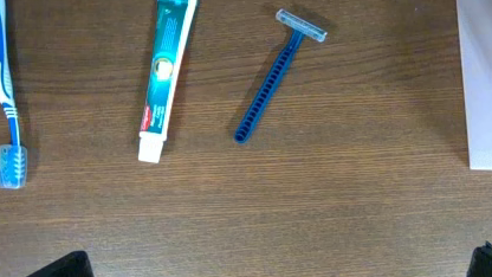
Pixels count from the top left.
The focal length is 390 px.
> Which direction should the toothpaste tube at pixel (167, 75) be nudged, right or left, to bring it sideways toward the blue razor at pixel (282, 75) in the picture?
right
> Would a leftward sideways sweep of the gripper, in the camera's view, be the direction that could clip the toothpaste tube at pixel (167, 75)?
yes
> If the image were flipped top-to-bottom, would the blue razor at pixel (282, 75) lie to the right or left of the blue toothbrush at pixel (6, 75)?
right
